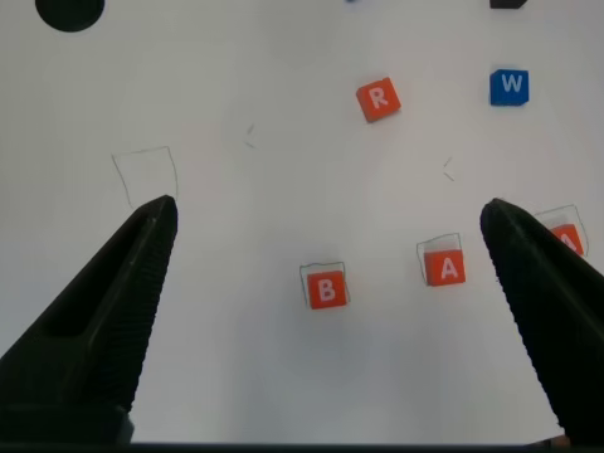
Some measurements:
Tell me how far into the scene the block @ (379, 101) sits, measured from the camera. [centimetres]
Around 35.9cm
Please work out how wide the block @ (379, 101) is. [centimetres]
Around 3.4cm
